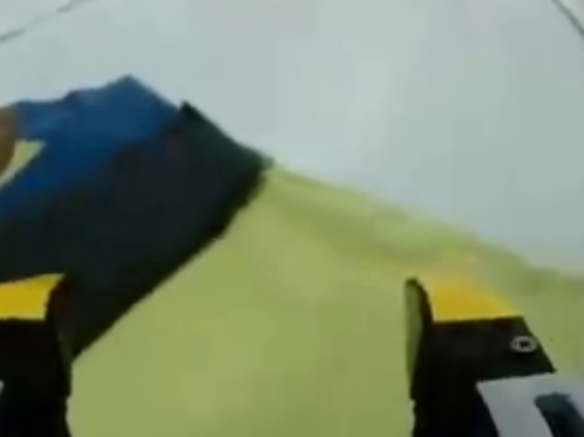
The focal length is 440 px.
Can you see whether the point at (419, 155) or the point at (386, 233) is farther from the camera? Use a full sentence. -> Given the point at (419, 155) and the point at (386, 233), the farther one from the lens is the point at (419, 155).
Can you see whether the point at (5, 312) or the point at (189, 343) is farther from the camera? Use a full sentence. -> Given the point at (5, 312) and the point at (189, 343), the farther one from the lens is the point at (189, 343).
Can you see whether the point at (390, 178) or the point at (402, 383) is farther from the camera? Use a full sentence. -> Given the point at (390, 178) and the point at (402, 383), the farther one from the lens is the point at (390, 178).
